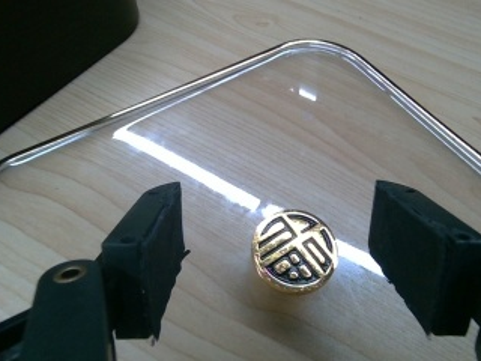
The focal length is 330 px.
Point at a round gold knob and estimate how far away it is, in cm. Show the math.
Position in the image: (295, 250)
Opposite edges: (253, 251), (337, 251)
Size in the image = 337 - 253 = 84 px
Actual size: about 3.3 cm
Distance = focal length * actual size / size in the image = 330 * 3.3 / 84 = 13.0 cm
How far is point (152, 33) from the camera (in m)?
0.23
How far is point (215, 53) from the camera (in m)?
0.22
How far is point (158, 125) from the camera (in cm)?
18.8
